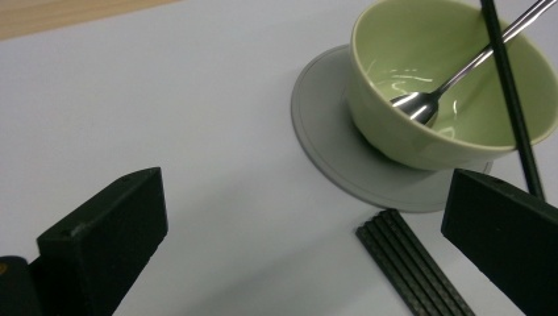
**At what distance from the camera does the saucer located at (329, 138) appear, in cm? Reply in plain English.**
Depth: 20.8 cm.

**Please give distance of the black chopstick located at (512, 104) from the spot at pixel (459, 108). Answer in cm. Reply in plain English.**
6.9 cm

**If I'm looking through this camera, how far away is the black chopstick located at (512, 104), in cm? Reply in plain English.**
14.7 cm or so.

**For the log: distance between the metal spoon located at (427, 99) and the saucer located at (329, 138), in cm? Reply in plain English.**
About 7.1 cm, straight-line.

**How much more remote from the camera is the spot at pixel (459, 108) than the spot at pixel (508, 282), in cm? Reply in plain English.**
14.6 cm farther.

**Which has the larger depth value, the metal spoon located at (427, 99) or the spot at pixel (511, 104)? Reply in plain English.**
The metal spoon located at (427, 99) is the more distant one.

